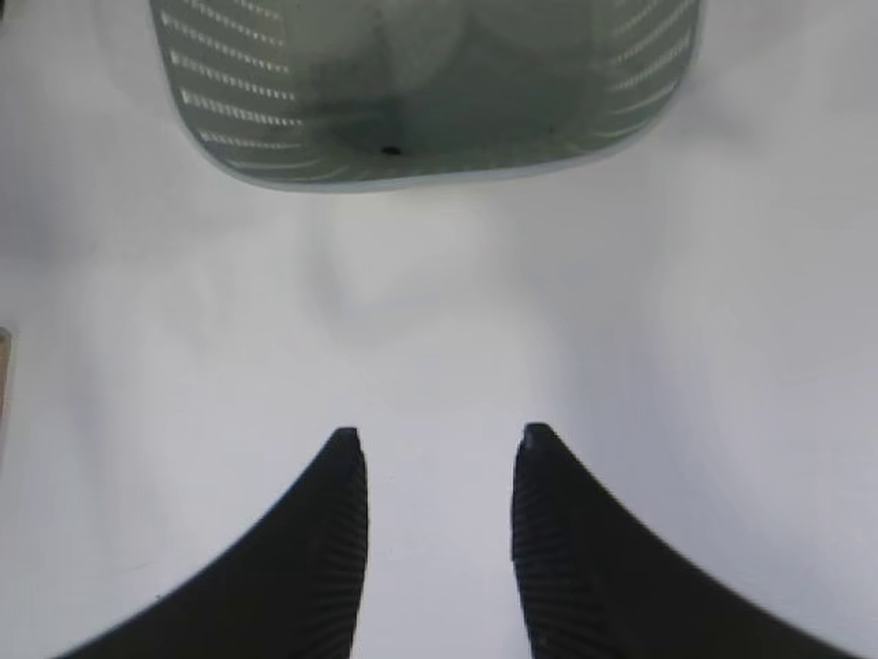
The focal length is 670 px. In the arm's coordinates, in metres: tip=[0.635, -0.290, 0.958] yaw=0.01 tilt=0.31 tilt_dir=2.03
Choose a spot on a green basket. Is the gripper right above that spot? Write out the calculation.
Green basket: at (299, 92)
Going straight down, the gripper lands at: (481, 310)
Offset right in the image ≈ -0.074 m
Offset up in the image ≈ 0.087 m
Image right, in the arm's axes = (cos(yaw), sin(yaw)) = (cos(0.01), sin(0.01)) = (1.000, 0.010)
Image up, in the arm's axes = (-sin(yaw), cos(yaw)) = (-0.010, 1.000)
Move = offset right × image right + offset up × image up = -0.074 × (1.000, 0.010) + 0.087 × (-0.010, 1.000) = (-0.075, 0.086) m
Goal = tip + move = (0.635, -0.290) + (-0.075, 0.086) = (0.560, -0.204) m
Distance to move = √((-0.075)² + 0.086²) = 0.114 m
Lined up (within 0.02 m)? 0.114 ≥ 0.02, so no
